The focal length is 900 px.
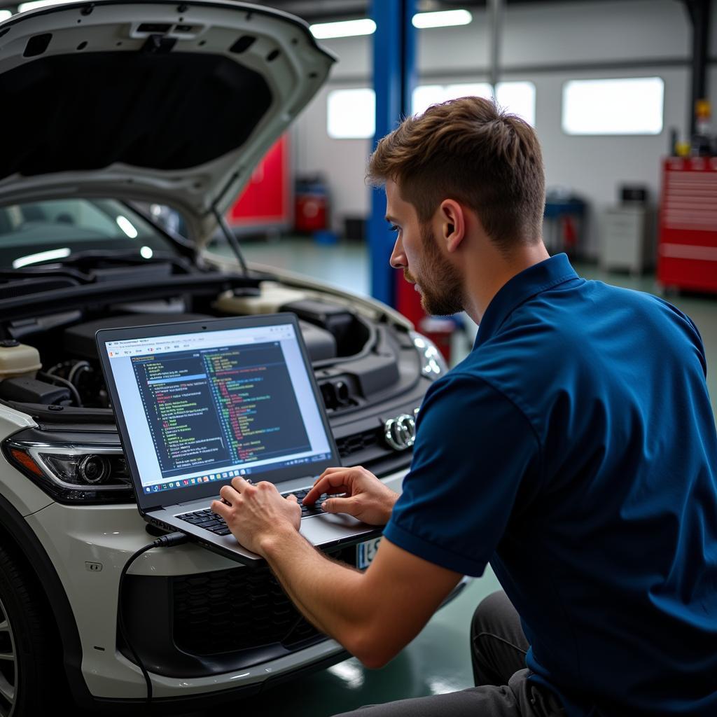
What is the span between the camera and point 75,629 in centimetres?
183

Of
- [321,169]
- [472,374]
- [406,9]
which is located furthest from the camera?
[321,169]

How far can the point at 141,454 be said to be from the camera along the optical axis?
5.98 ft

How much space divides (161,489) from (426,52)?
1217 cm

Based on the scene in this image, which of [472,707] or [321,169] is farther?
[321,169]

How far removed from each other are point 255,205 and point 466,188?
12.2 m

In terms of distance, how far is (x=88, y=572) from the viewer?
1798mm

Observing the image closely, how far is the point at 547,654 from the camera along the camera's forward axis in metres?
1.33

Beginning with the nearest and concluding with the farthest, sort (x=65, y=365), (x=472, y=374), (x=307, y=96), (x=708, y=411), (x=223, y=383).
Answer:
(x=472, y=374)
(x=708, y=411)
(x=223, y=383)
(x=65, y=365)
(x=307, y=96)

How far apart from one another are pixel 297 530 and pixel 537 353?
1.77 feet

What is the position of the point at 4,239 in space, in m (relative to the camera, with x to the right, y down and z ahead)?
(-1.18, -0.40, 2.98)

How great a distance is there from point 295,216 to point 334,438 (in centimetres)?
1240

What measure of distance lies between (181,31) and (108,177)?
25.7 inches

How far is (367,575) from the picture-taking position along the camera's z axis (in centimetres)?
124

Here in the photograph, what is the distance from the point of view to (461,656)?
8.27 ft

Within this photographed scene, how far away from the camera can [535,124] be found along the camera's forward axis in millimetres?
11812

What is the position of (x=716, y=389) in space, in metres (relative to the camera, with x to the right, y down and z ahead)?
(2.07, 0.18, 5.20)

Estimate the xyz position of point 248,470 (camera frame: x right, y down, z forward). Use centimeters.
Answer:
(-24, 25, 196)

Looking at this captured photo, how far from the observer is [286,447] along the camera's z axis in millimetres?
2023

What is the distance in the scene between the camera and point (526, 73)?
1194cm

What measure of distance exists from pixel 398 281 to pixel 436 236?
405 cm

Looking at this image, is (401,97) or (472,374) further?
(401,97)

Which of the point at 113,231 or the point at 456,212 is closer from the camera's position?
the point at 456,212
